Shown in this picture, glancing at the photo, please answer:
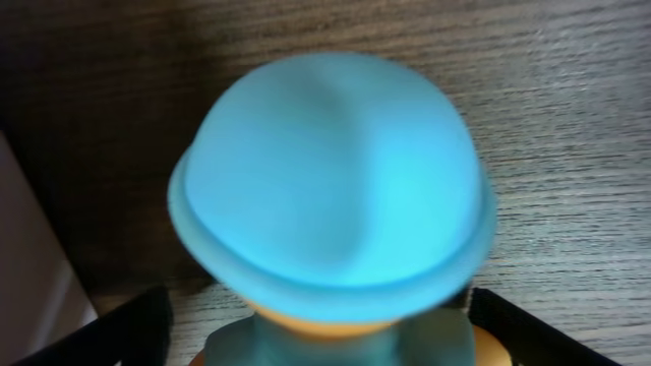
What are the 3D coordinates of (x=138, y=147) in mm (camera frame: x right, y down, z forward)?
(-50, -9, 88)

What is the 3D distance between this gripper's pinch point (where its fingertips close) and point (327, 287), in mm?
41

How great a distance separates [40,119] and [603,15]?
142mm

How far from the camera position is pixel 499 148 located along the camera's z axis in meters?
0.09

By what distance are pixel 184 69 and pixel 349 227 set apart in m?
0.06

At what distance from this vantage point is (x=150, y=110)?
3.35 inches

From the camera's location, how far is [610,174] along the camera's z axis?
8.7 centimetres

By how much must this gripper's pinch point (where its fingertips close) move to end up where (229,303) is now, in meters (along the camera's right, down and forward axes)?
(-0.029, 0.004, 0.010)

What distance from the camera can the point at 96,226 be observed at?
3.80 inches

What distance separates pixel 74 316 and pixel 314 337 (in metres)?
0.08

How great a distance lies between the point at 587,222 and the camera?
92 millimetres

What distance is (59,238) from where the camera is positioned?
0.322ft

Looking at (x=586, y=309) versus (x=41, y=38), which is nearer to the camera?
(x=41, y=38)

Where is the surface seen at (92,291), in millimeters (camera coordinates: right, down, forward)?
(-73, 35, 104)

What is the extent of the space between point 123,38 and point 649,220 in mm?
147

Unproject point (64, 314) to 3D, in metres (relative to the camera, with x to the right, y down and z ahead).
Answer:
(-0.075, 0.039, 0.095)

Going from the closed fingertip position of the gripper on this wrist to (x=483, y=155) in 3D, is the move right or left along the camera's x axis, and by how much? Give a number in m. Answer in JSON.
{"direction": "right", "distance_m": 0.043}

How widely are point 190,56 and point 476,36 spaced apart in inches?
2.71

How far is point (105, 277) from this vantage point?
0.336 feet

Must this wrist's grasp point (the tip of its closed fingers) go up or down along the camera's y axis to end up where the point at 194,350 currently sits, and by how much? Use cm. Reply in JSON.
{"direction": "down", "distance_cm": 2.2}

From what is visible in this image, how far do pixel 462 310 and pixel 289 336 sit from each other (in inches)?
2.25

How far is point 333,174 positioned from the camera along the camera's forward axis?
5.8cm

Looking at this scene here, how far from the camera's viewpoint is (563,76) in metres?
0.08

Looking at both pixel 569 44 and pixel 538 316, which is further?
pixel 538 316
